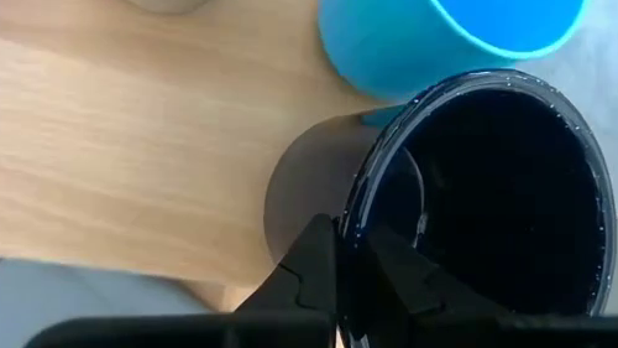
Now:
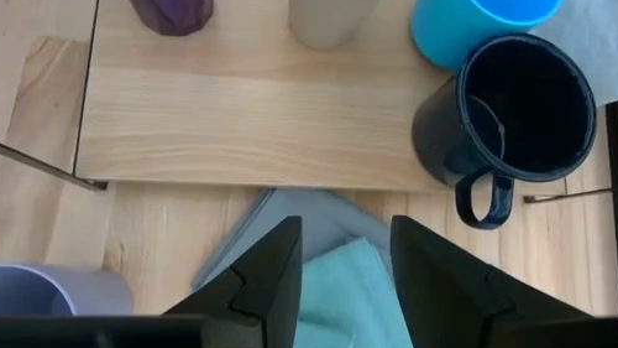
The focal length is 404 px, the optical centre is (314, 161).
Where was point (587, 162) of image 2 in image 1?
hidden
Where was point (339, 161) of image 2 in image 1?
[132, 223]
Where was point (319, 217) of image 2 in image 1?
[99, 299]
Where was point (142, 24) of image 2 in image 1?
out of view
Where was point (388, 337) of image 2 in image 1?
out of view
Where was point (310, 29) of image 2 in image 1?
out of view
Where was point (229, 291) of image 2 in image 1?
on the gripper
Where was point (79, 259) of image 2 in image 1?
out of view
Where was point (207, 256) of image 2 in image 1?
out of view
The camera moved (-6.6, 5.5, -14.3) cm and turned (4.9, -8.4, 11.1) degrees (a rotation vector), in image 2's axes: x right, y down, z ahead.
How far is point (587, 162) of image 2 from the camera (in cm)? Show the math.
Same point in image 1: hidden, so can't triangulate
Estimated depth ≈ 42.2 cm
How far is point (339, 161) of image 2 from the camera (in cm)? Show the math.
Same point in image 1: (132, 223)
Lens distortion: small
Corrected for the turn = (132, 223) rotated by (-4.9, 8.4, -11.1) degrees = (214, 282)
Parallax in x = 214 - 339 = -125 px
Pixels from centre = 214 - 314 = -100 px
Depth = (focal length × move right - pixels from centre × move ahead) / parallax = (404 × (-6.6) - (-100) × (-14.3)) / (-125) = (-2666.4 - 1430) / (-125) = -4096.4 / (-125) = 32.8 cm
